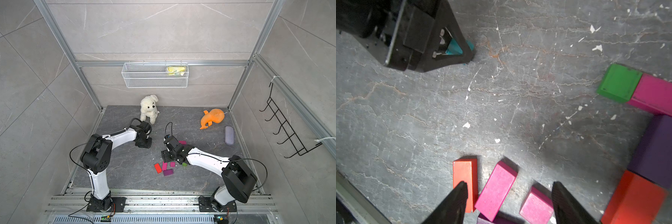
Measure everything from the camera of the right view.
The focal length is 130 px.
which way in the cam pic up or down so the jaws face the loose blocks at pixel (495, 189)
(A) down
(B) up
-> A
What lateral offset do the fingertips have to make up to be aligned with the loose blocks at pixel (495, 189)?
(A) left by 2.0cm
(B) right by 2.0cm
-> A
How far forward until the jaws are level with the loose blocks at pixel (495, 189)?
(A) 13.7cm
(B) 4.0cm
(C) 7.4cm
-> B
